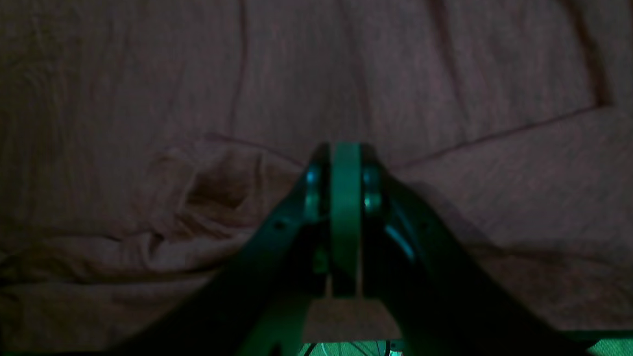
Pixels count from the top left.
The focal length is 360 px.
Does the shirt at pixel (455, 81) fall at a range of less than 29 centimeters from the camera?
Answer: Yes.
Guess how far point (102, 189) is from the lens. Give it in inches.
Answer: Roughly 11 inches.
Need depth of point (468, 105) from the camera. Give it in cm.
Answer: About 15 centimeters from the camera.
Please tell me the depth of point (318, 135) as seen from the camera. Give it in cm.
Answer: I'd estimate 19 centimeters.
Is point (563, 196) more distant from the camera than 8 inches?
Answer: No.
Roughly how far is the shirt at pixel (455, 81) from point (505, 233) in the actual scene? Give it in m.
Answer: Looks like 0.07 meters.
